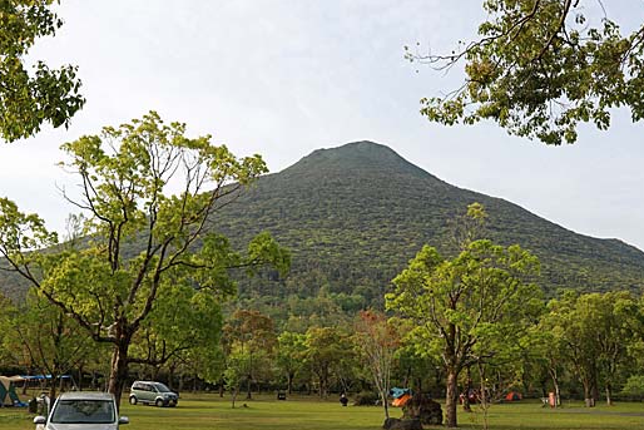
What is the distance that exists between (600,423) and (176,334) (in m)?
21.6

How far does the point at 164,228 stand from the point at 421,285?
13.6 meters

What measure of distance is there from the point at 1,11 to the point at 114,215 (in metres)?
11.0

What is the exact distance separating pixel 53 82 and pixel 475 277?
22398 mm

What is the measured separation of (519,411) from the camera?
41.7 m

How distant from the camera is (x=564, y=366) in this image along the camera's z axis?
54892 mm

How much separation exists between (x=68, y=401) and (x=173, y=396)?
2863 cm

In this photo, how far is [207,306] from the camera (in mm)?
18168

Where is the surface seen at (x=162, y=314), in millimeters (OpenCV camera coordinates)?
(-4473, 2774, 17792)

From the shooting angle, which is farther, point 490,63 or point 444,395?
point 444,395

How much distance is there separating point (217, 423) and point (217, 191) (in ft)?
43.7

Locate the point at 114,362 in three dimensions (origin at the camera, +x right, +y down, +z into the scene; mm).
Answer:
(-5566, 3972, 17093)

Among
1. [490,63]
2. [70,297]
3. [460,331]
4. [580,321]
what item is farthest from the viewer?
[580,321]

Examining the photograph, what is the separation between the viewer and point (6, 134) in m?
7.13

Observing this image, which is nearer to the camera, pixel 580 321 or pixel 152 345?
pixel 152 345

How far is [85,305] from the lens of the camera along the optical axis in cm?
1710

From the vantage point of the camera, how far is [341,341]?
60.6 metres

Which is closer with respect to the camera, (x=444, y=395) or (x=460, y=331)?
(x=460, y=331)

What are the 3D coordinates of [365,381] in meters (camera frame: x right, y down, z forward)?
(4.41, 16.93, 64.05)

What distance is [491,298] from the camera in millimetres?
27328

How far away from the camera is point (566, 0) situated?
8477 millimetres

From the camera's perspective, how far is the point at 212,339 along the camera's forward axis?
18298 mm

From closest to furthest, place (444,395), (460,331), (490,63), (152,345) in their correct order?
(490,63) → (152,345) → (460,331) → (444,395)
